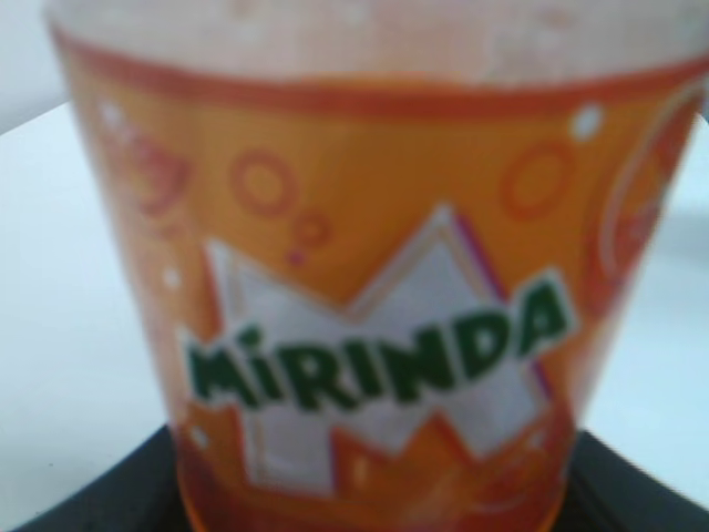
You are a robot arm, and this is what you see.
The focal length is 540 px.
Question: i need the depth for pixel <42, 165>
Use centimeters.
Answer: Roughly 39.5 cm.

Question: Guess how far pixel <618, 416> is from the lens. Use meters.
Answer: It's roughly 0.222 m from the lens.

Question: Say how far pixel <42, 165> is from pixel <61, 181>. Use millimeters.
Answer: 32 mm or so.

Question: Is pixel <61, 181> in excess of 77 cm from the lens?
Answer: no

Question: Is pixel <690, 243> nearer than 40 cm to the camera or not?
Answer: yes

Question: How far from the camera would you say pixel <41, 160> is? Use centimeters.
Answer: Around 40.0 cm.

